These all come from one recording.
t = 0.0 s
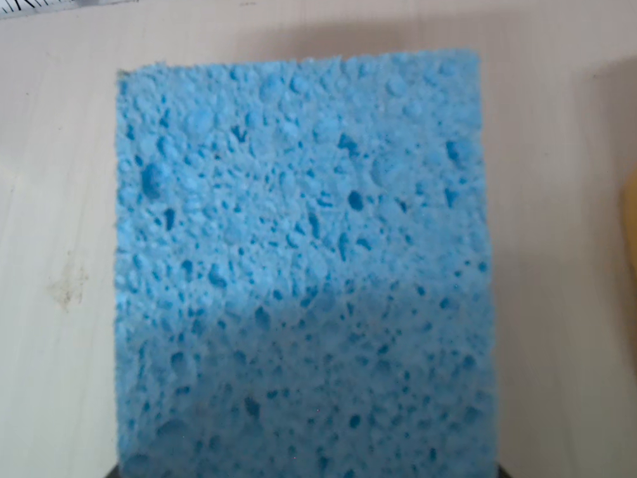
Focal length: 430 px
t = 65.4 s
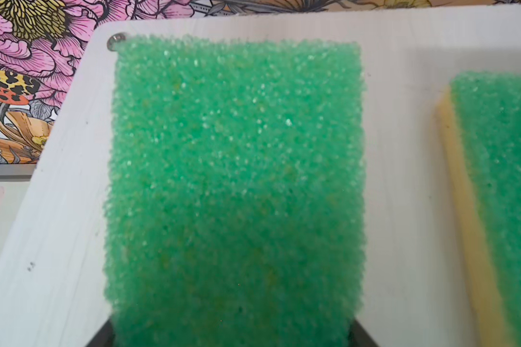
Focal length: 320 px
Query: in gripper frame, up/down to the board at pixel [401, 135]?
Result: up: 2.7 cm
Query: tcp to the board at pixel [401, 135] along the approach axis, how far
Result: 6.2 cm
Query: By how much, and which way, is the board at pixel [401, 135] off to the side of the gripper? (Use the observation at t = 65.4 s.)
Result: right: 7.5 cm
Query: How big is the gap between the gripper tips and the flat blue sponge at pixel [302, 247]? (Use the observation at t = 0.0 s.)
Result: 4.9 cm
